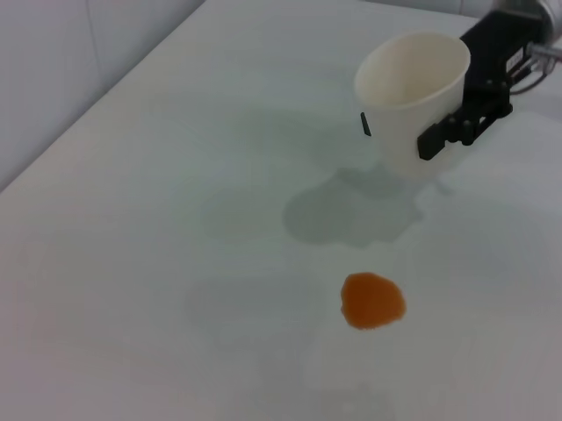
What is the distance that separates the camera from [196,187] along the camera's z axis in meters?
0.490

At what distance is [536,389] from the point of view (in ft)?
1.173

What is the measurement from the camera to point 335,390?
0.349 meters

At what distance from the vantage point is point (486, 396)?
1.156 feet

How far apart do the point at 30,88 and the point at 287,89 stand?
276 mm

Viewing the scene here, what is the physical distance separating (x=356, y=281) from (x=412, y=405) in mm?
104

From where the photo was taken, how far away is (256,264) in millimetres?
425

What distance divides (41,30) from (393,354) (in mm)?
409

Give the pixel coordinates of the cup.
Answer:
(412, 97)

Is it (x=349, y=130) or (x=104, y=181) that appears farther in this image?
(x=349, y=130)

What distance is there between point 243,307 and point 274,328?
2.9 cm

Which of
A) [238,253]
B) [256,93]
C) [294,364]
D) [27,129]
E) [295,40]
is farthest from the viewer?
[295,40]

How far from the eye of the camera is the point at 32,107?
49.8 cm

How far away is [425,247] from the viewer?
44.8 cm

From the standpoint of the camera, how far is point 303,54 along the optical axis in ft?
2.277

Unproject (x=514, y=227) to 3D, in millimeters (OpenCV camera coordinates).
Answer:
(209, 13, 473)

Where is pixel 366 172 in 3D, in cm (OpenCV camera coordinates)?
(8.9, -3.9, 52.1)

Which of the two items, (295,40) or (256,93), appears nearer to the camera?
(256,93)
